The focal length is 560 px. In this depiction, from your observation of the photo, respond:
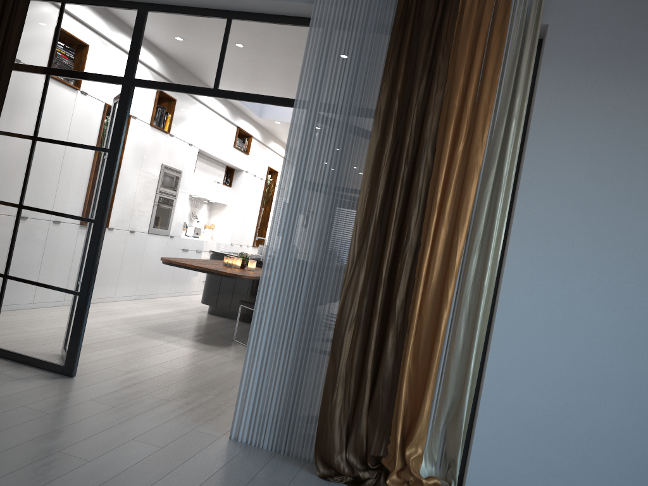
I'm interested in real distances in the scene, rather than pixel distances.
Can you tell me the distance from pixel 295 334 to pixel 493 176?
1.45 m

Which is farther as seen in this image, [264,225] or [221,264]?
[264,225]

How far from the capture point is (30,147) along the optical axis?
13.6ft

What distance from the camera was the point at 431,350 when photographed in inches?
120

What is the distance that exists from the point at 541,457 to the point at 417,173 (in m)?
1.67

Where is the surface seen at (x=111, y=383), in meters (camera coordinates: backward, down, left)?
(-3.95, 1.09, 1.49)

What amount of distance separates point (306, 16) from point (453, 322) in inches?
85.8

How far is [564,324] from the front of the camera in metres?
3.03

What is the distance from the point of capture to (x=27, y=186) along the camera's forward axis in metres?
4.13

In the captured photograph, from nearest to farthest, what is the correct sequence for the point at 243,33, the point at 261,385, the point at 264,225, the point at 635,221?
the point at 635,221
the point at 261,385
the point at 243,33
the point at 264,225

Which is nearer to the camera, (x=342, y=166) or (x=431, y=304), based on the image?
(x=431, y=304)

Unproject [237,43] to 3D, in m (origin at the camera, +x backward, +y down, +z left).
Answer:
(-3.83, -1.26, 0.59)

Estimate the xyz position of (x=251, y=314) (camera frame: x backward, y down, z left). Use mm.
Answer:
(-7602, 1172, 982)

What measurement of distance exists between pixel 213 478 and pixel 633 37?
321 cm

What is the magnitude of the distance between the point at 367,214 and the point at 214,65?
63.6 inches

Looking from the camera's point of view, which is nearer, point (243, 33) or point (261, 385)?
point (261, 385)

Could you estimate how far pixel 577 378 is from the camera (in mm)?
2994

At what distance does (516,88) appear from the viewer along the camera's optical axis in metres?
3.14

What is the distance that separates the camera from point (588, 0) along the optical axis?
313 centimetres

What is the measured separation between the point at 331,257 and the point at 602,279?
1487mm

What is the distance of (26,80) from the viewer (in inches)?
165

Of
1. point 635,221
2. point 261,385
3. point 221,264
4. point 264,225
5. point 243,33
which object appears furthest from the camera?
point 264,225

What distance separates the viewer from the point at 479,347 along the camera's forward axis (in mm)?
3053
